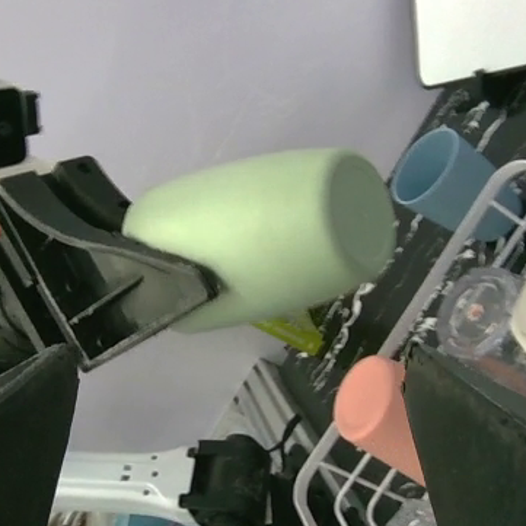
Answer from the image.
**Question:** Compare the pink cup at [372, 418] and the pale green tumbler: which one is closer to the gripper's fingertips? Return JSON.
**Answer:** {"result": "pale green tumbler"}

**Question:** The pale green tumbler is fixed in place; which horizontal direction should the blue cup at [443, 190] be shifted to reach it? Return JSON.
**Answer:** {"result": "left"}

**Question:** To end up at the pale green tumbler, does the blue cup at [443, 190] have to move farther from the camera or closer to it? Return JSON.
**Answer:** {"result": "closer"}

